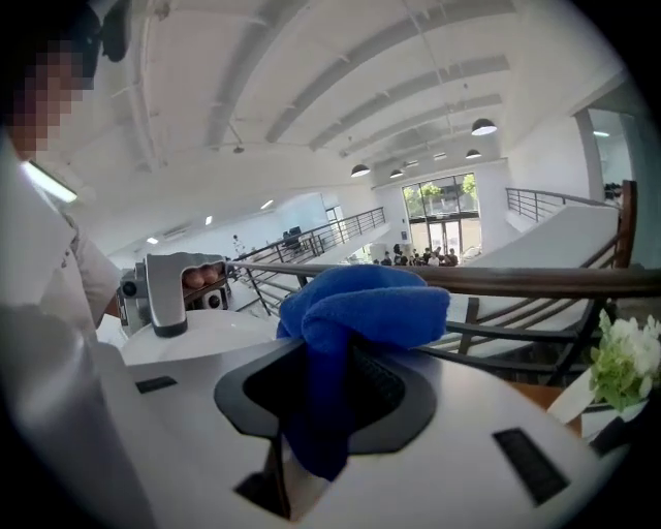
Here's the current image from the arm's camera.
Prompt: Out of the surface at (314,182) and the surface at (450,239), which is closer in? Answer in a sentence.
Response: The surface at (314,182) is closer to the camera.

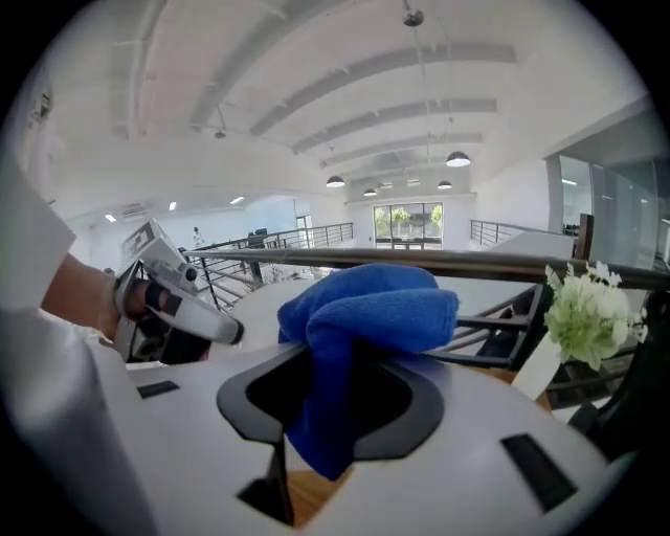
Prompt: Out of the surface at (264,143) and the surface at (309,166), which is closer in? Answer in a sentence.
Response: The surface at (264,143) is closer to the camera.

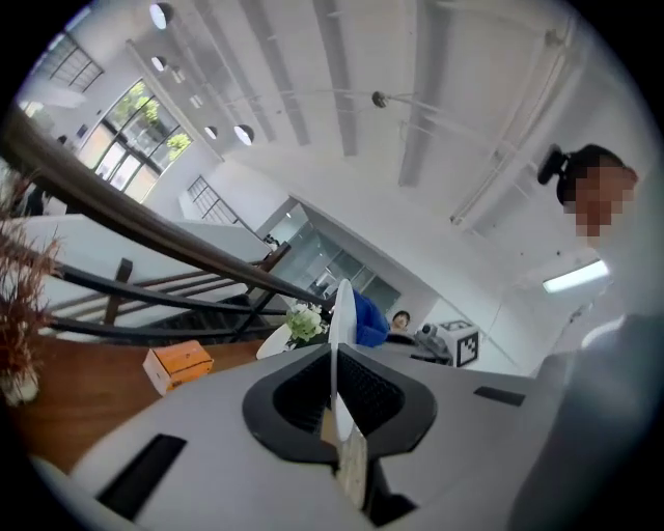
Prompt: Out of the surface at (268,261) and the surface at (457,164), which is closer in? Answer in a sentence.
Response: The surface at (457,164) is closer to the camera.

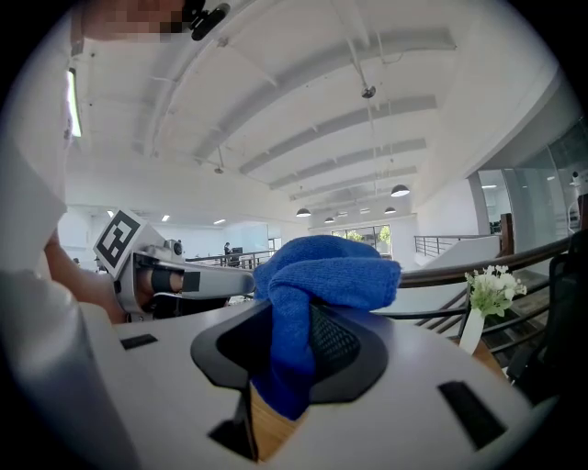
Prompt: Out of the surface at (397,233) and the surface at (299,329), which is closer in? Answer in a sentence.
Response: The surface at (299,329) is closer to the camera.

